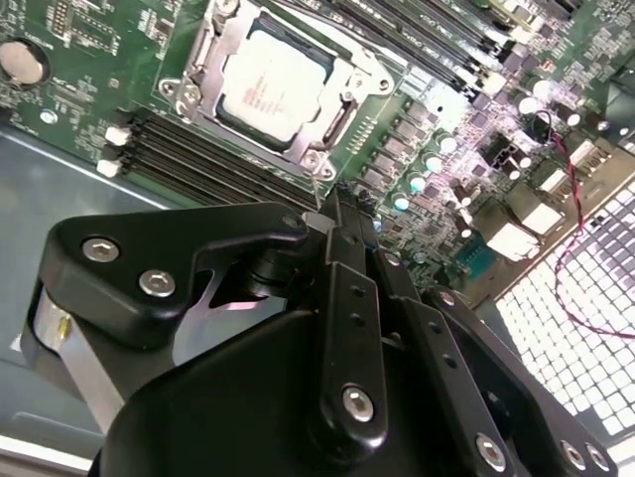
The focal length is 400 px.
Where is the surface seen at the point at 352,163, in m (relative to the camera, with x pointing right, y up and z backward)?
(0.021, 0.041, -0.220)

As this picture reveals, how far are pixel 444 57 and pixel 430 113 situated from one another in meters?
0.028

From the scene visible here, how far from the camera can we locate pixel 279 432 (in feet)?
0.197

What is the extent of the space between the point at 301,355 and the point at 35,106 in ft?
0.713

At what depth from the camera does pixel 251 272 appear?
0.351 feet

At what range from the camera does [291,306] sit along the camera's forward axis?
0.357 feet

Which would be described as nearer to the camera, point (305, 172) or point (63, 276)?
point (63, 276)

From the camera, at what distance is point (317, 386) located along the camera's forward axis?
0.211 ft

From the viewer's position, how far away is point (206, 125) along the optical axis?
0.208 m

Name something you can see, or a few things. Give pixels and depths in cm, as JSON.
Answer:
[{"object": "cpu cover", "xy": [231, 40], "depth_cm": 18.0}]

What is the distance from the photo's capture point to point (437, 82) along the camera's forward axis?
7.63 inches

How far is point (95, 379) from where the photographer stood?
0.067 m

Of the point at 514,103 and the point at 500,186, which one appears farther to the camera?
the point at 500,186

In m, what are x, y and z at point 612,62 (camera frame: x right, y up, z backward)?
(0.142, 0.083, -0.187)

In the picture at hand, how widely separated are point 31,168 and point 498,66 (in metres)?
0.239

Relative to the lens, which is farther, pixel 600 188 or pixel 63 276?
pixel 600 188

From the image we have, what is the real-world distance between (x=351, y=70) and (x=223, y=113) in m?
0.068

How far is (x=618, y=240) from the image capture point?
0.175 metres
